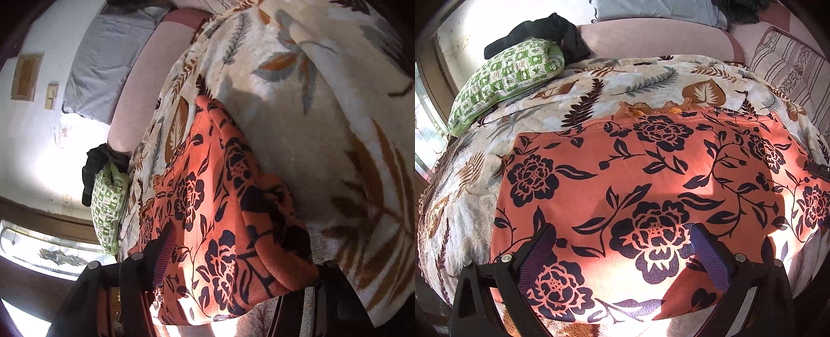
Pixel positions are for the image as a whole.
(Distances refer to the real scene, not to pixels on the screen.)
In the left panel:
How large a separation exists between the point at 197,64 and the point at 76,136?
3.008ft

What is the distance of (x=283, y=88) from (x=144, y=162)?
52.8 cm

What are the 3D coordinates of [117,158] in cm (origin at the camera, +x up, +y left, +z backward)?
(11.3, 43.7, -65.0)

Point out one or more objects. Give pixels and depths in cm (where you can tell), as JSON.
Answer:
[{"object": "window", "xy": [52, 254]}, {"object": "grey pillow", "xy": [104, 70], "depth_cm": 46.7}]

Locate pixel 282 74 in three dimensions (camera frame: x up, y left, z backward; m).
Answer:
(0.117, -0.078, -0.130)

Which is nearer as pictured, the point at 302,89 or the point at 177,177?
the point at 302,89

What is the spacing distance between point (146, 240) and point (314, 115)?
1.146 feet

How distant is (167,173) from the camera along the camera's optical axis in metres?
0.28

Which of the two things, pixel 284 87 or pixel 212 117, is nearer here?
pixel 284 87

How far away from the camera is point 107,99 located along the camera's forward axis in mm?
565

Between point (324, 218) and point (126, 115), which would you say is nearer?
point (324, 218)

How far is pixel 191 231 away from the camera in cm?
17.9

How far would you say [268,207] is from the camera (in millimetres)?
85

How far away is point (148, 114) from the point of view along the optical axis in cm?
56.3

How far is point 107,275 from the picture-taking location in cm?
6.3

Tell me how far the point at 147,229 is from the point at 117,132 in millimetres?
518

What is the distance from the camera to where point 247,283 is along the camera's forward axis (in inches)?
2.67

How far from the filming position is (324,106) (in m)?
0.09
